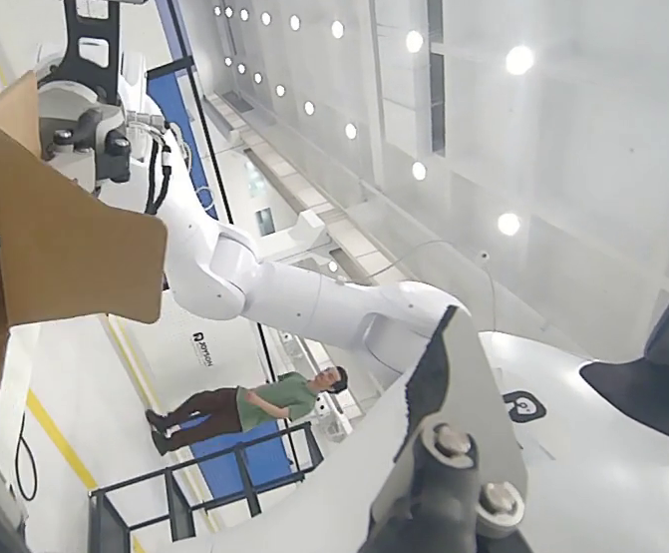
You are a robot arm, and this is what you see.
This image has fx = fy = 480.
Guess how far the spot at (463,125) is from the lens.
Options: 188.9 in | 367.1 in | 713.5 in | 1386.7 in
188.9 in
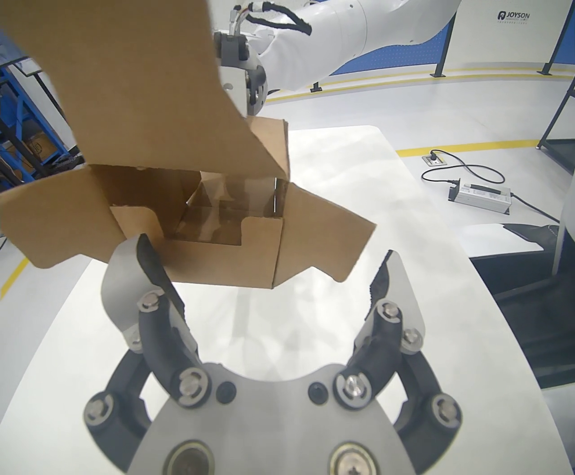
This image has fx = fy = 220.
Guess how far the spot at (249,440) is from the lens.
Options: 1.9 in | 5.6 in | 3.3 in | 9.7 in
1.9 in
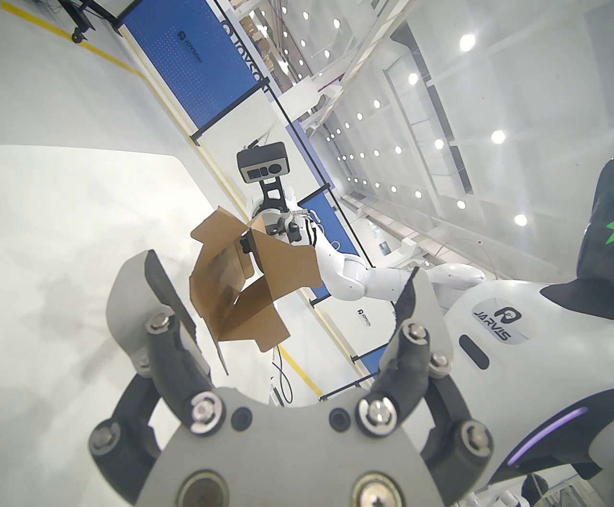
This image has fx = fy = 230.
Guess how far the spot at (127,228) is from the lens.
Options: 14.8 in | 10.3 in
14.8 in
